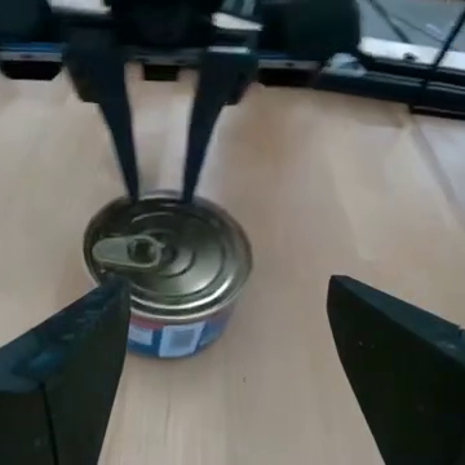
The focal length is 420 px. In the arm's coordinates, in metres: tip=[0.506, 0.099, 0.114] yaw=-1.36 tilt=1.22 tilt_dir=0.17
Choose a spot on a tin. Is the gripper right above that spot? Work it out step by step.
Tin: at (168, 274)
Spot straight below the gripper: (180, 461)
Error right in the image: about -0.011 m
Error up in the image: about 0.062 m
Image right, in the arm's axes = (cos(yaw), sin(yaw)) = (cos(-1.36), sin(-1.36)) = (0.209, -0.978)
Image up, in the arm's axes = (-sin(yaw), cos(yaw)) = (0.978, 0.209)
Move = error right * image right + error up * image up = -0.011 * (0.209, -0.978) + 0.062 * (0.978, 0.209) = (0.058, 0.024) m
Goal = tip + move = (0.506, 0.099) + (0.058, 0.024) = (0.564, 0.123) m
Distance to move = sqrt(0.058^2 + 0.024^2) = 0.063 m
Lined up (within 0.02 m)? 0.063 >= 0.02, so no
